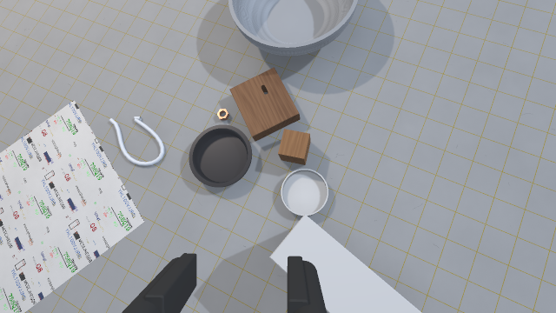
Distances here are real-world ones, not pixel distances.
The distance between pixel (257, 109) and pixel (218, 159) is 7.7 cm.
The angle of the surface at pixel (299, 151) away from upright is 90 deg.
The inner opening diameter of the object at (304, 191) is 5.0 cm.
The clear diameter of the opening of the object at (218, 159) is 6.8 cm.
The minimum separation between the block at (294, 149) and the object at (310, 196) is 0.6 cm.
